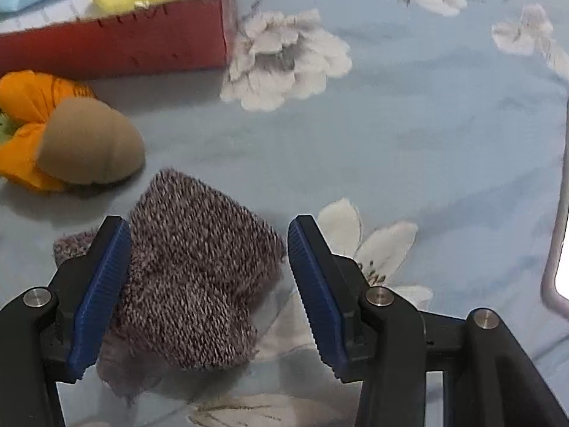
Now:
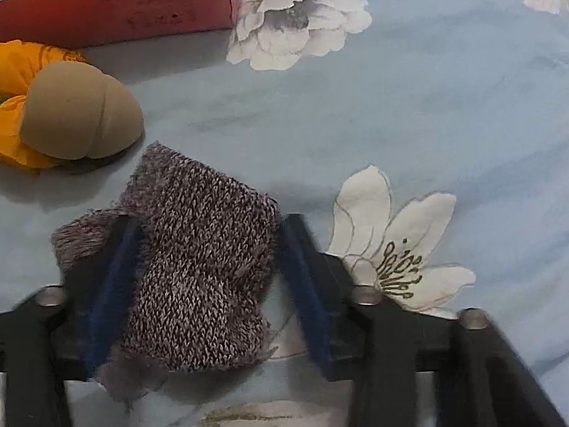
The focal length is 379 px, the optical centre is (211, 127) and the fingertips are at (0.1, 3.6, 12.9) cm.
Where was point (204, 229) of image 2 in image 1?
[216, 247]
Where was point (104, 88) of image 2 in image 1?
[113, 124]
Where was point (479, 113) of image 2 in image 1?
[446, 151]
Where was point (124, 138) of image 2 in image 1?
[128, 167]
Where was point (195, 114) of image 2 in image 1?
[191, 147]
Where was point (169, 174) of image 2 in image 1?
[190, 196]
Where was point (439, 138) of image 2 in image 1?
[407, 174]
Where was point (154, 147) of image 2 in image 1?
[170, 172]
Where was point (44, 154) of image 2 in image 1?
[58, 179]
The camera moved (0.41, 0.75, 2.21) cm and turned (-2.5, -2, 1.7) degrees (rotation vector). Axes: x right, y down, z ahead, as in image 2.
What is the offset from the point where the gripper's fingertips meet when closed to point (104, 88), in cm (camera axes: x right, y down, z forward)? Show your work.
Match in image 1: (113, 124)
Lens distortion: small
Corrected for the turn = (113, 124) rotated by (2.5, 2, -1.7) degrees = (127, 110)
Parallax in x = 127 − 104 = 23 px
Pixels from centre = 127 − 211 = -84 px
Depth = (focal length × move right − pixels from centre × move ahead) ÷ parallax = (379 × 0.41 − (-84) × 2.21) ÷ 23 = (155.39 − (-185.64)) ÷ 23 = 341.03 ÷ 23 = 14.8 cm
Right of the camera = (x − centre x) × depth ÷ focal length = (104 − 211) × 14.8 ÷ 379 = -4.2 cm
Down from the camera = (y − centre y) × depth ÷ focal length = (88 − 127) × 14.8 ÷ 379 = -1.5 cm
From the fingertips = (right, down, depth) − fingertips = (-4.2, -1.5, 14.8) − (0.1, 3.6, 12.9) = (-4.3, -5.1, 1.9) cm
Would the fingertips close on that exact spot? no
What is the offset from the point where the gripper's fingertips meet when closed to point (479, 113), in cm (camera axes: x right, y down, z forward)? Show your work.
Match in image 1: (446, 151)
Lens distortion: too large to triangulate
Depth by eye ≈ 13.5 cm
Right of the camera ≈ 11.7 cm
Down from the camera ≈ -0.6 cm
From the fingertips = (right, down, depth) − fingertips = (11.7, -0.6, 13.5) − (0.1, 3.6, 12.9) = (11.6, -4.2, 0.6) cm
Would the fingertips close on that exact spot? no
